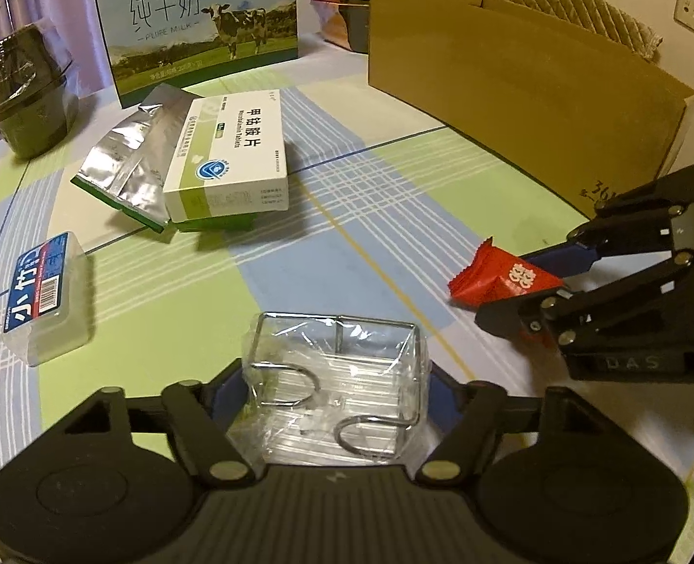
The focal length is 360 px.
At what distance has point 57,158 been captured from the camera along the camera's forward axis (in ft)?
1.025

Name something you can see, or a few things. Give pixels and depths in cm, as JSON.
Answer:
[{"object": "milk carton", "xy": [201, 23], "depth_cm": 35.9}, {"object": "silver foil pouch", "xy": [128, 174], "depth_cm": 21.3}, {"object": "blue label", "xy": [41, 290], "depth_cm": 15.8}]

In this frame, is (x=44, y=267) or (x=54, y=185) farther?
(x=54, y=185)

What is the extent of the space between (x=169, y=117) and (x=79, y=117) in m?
0.311

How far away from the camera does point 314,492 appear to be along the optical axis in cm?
5.6

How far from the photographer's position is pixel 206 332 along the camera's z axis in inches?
7.16

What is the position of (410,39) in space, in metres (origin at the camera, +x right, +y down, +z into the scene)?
(0.066, -0.246, 0.306)

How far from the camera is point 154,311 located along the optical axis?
189 mm

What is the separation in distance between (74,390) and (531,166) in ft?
1.213

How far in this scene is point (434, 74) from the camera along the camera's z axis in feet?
1.016

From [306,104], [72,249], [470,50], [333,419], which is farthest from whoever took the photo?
[306,104]

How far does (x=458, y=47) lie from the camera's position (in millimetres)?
267

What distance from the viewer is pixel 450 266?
0.213 m

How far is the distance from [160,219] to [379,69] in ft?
0.990

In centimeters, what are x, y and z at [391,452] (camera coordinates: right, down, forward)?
(1.7, 6.6, 13.0)

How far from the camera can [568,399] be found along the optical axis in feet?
0.266

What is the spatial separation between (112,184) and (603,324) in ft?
0.929

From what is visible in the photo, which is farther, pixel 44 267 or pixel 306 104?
pixel 306 104
